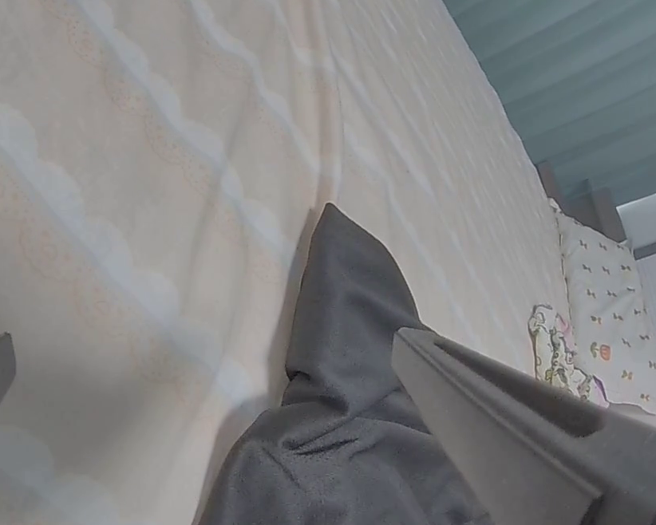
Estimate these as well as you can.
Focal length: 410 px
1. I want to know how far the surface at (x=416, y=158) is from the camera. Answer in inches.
17.4 inches.
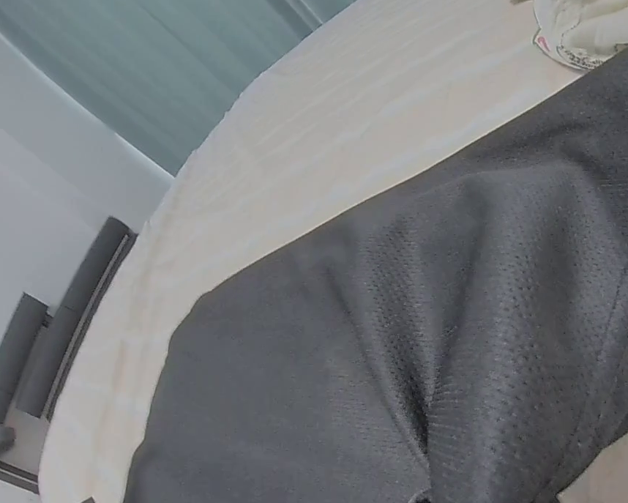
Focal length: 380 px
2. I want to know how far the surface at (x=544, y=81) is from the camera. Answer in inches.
6.6 inches.
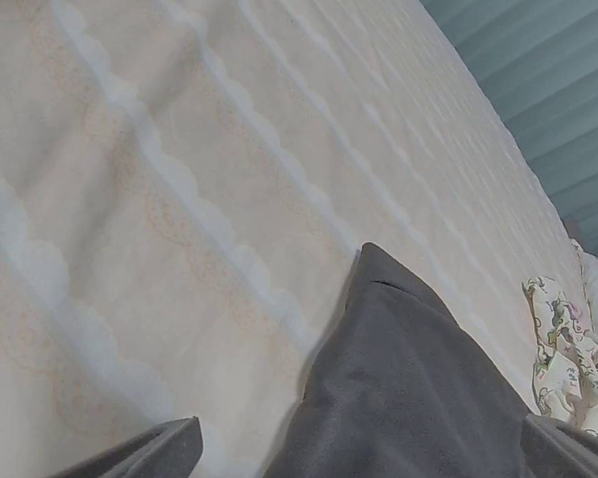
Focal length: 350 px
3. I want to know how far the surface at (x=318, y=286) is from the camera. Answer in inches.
7.8 inches.
